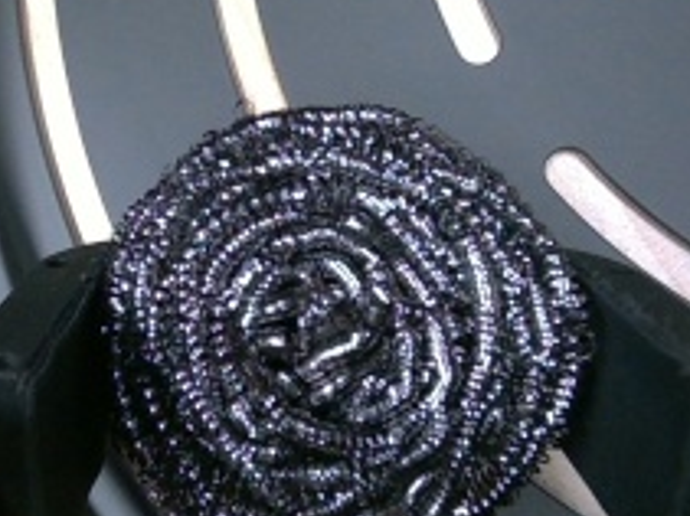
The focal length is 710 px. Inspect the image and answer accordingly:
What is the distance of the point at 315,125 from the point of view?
3.24 inches

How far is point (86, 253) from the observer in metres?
0.092

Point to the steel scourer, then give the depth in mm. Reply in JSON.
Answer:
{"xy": [348, 344], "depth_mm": 77}

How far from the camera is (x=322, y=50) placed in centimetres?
13.5

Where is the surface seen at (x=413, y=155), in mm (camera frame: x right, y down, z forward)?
(8, -12, 82)

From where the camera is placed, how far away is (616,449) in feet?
0.274

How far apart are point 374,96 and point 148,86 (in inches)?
1.74

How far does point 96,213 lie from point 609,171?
0.312ft

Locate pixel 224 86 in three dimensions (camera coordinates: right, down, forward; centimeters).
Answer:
(-2.4, -3.3, 13.5)

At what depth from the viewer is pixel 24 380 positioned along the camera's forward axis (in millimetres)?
62

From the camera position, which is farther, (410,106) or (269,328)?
(410,106)

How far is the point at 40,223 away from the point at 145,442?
2.86 inches

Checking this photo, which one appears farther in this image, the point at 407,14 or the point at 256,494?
the point at 407,14

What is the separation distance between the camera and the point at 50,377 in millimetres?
67

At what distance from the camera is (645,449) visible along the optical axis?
0.078 meters

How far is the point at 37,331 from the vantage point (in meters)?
0.070

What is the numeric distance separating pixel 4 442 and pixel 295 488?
0.099 ft
